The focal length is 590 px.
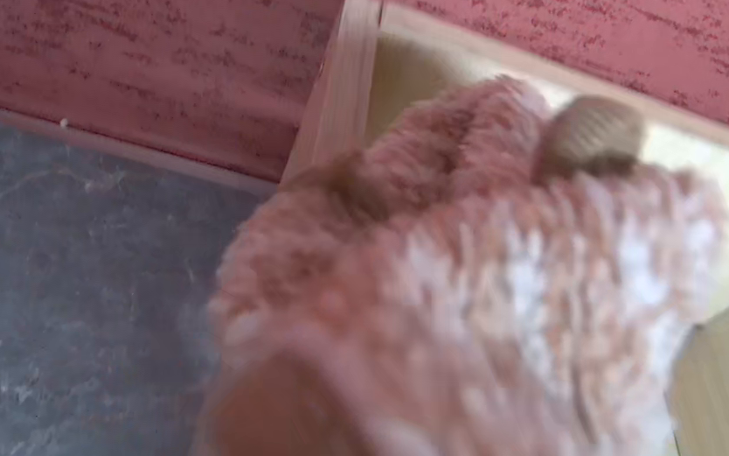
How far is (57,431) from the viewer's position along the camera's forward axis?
0.42m

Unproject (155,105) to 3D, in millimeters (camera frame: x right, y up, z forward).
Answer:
(-191, 107, 531)

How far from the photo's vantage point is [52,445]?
1.352 feet

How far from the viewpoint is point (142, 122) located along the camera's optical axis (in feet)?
1.80

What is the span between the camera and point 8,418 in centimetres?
41.1

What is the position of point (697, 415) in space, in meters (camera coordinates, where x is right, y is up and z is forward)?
(0.142, -0.073, 0.260)

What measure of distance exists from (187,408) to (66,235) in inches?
6.48

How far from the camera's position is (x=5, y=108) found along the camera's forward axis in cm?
54.5

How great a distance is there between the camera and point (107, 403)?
43.5 centimetres

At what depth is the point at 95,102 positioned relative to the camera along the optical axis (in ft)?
1.75

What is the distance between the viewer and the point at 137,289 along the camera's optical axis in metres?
0.48

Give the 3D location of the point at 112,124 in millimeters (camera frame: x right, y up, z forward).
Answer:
(-239, 94, 554)

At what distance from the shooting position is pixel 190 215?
0.53 meters
